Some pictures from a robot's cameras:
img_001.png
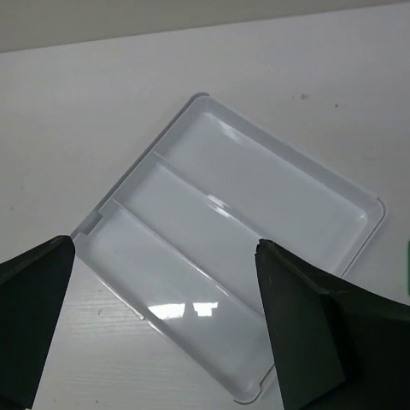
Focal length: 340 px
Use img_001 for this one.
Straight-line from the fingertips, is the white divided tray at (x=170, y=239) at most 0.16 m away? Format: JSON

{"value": false}

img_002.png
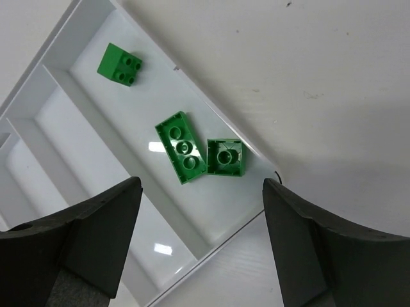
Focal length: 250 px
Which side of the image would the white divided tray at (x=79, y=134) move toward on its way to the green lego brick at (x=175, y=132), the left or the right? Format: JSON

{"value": "right"}

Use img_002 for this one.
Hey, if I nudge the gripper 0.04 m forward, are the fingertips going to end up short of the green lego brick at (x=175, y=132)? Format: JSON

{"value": true}

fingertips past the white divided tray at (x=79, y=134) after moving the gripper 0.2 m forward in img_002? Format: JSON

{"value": true}

